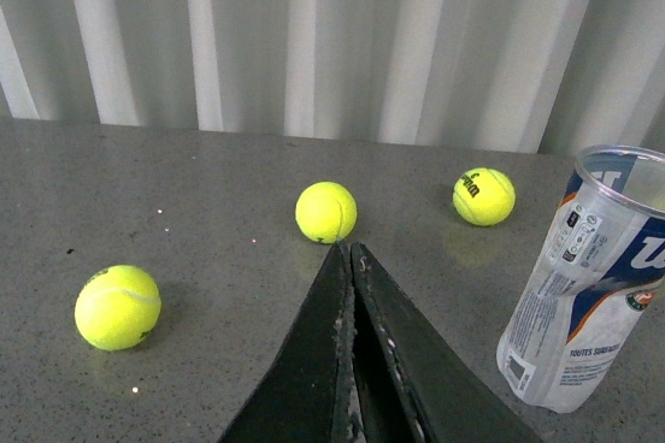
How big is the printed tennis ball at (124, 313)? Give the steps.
Physical size ~ 6.4 cm
Opposite edges: (90, 279), (146, 335)
Size in pixels = sqrt((146 - 90)**2 + (335 - 279)**2) = 79 px
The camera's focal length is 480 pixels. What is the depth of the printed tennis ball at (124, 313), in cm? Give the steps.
Distance from the camera = focal length * physical size / size in pixels = 480 * 6.4 / 79 = 38.9 cm
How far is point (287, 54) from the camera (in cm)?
69.0
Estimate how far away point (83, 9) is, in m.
0.659
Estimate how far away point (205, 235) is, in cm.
53.7
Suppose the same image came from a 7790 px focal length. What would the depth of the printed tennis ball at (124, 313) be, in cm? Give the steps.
Distance from the camera = focal length * physical size / size in pixels = 7790 * 6.4 / 79 = 631.1 cm
